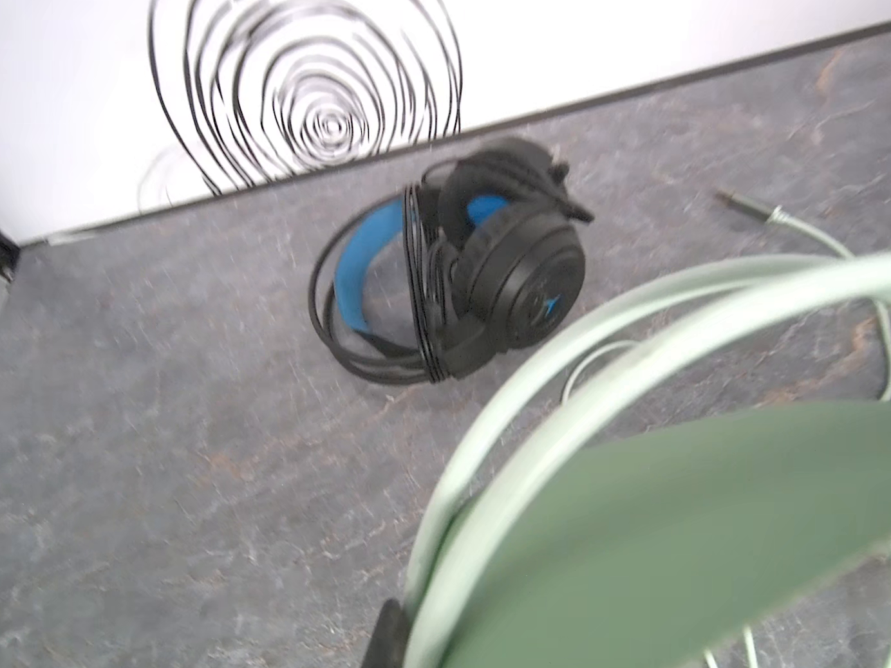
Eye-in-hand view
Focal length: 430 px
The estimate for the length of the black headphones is 240 millimeters.
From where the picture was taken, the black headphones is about 278 millimeters away.
